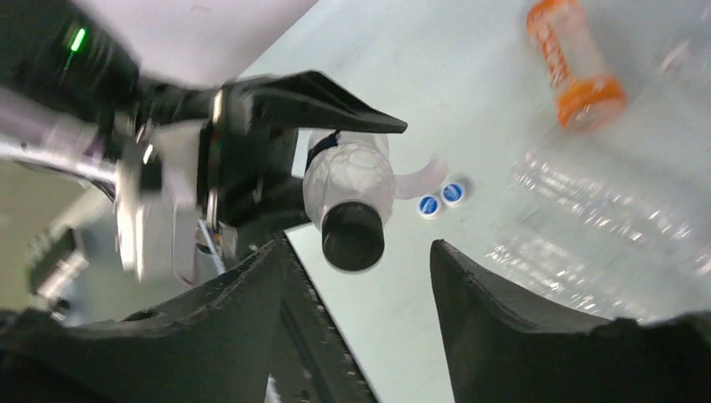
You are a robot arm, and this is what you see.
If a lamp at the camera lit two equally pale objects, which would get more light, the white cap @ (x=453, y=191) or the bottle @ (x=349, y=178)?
the bottle
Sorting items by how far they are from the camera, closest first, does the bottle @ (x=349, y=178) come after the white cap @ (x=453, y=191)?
no
